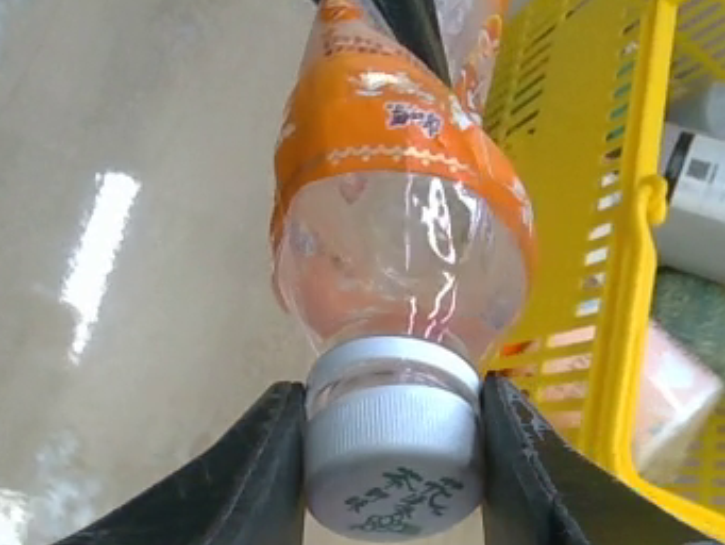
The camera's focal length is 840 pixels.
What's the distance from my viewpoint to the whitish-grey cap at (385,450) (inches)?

4.9 in

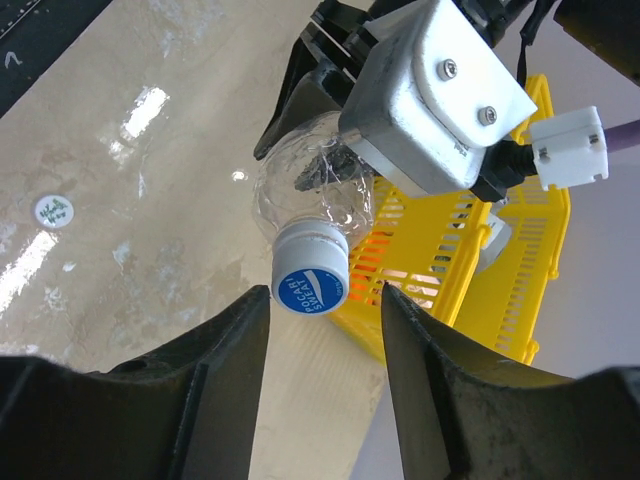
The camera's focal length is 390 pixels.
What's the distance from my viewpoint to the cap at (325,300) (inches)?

6.1 in

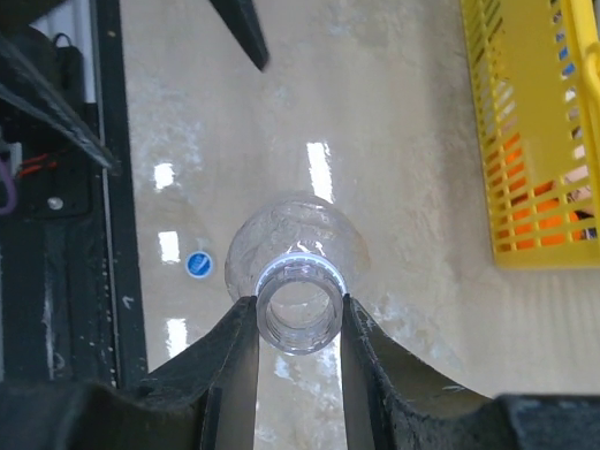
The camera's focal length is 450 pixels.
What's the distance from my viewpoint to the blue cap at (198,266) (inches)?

19.1 in

